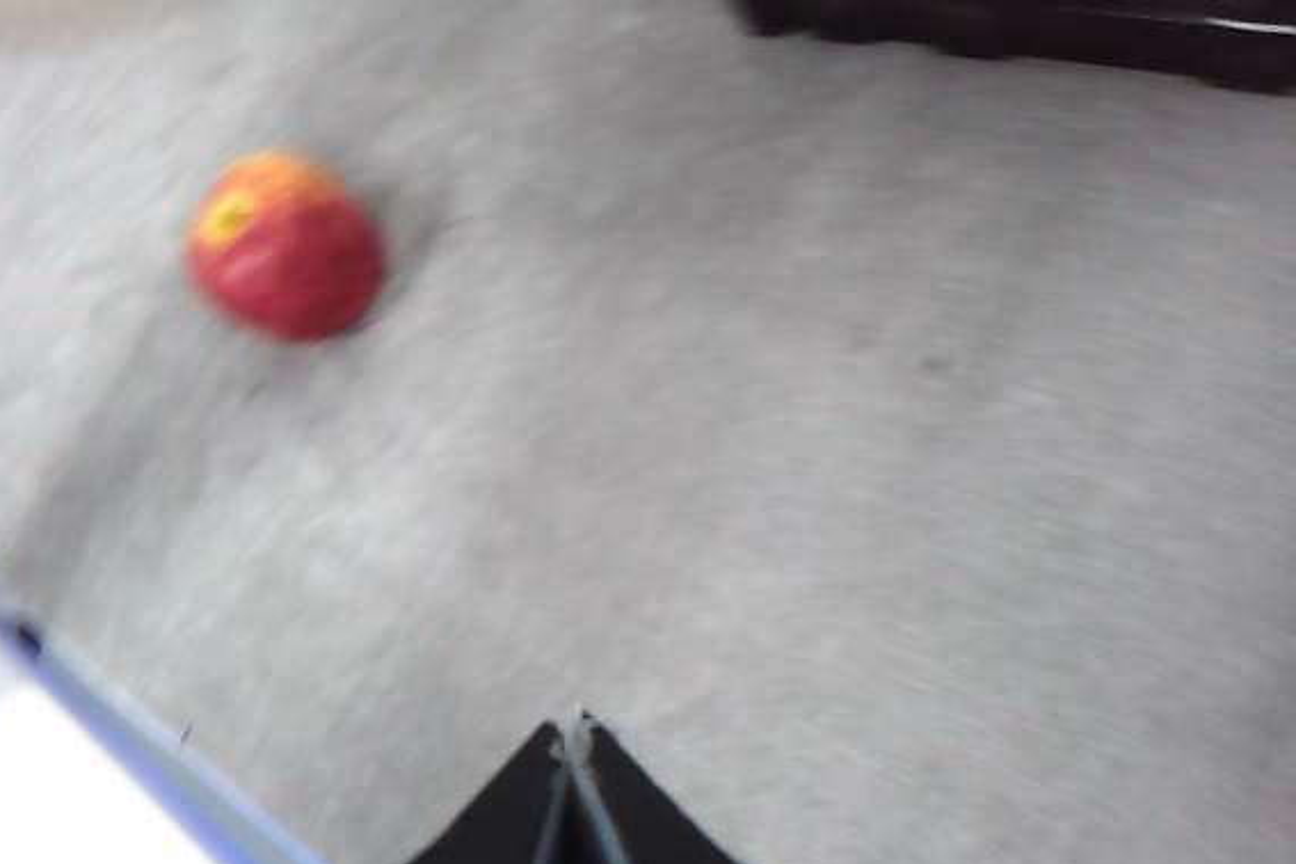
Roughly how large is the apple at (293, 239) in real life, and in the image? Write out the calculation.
Actual span ≈ 7.1 cm
Opposite edges: (242, 325), (331, 176)
Span in the image = √((331 − 242)² + (325 − 176)²) = 174 px
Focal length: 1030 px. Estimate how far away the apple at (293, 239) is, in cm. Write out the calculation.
Distance from the camera = focal length × actual span ÷ span in the image = 1030 × 7.1 ÷ 174 = 42.0 cm
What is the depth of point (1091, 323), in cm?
30.8
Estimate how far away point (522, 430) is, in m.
0.396
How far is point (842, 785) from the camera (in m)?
0.307
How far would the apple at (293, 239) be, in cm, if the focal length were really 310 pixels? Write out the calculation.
Distance from the camera = focal length × actual span ÷ span in the image = 310 × 7.1 ÷ 174 = 12.6 cm
